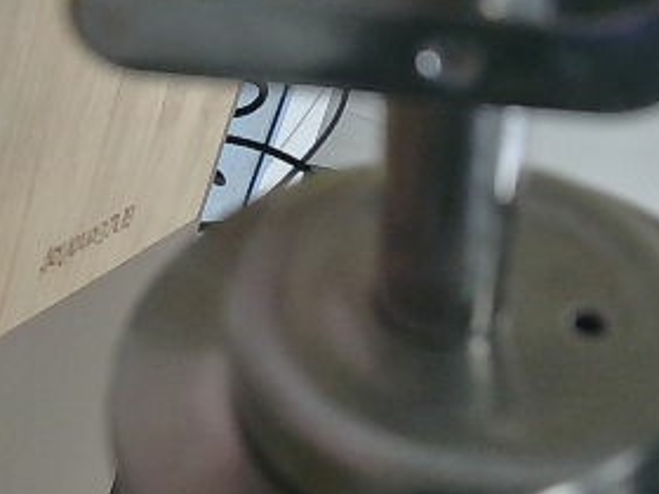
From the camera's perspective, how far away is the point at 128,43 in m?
0.103

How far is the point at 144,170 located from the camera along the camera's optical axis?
423 mm

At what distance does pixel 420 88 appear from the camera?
0.097m

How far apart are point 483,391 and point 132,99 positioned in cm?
29.5

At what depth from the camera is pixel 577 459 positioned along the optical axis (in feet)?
0.339

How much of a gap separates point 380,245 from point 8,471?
39.2 centimetres

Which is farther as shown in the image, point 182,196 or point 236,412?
point 182,196

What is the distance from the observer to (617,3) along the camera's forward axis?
99mm

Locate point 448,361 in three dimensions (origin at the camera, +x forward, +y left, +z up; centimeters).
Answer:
(11.3, -1.2, -1.2)

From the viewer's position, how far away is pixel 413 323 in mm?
115

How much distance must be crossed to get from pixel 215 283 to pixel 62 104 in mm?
221

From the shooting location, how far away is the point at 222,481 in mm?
111

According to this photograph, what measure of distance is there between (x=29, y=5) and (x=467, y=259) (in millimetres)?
215

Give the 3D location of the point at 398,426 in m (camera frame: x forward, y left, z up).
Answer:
(0.106, -0.007, -0.017)

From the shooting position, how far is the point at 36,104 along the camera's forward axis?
1.038 feet

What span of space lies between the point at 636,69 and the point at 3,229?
26.8 centimetres

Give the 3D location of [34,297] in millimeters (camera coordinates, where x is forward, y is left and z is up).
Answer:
(374, 102, -17)

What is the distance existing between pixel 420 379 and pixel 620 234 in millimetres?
34

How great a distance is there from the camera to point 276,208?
13.2 cm
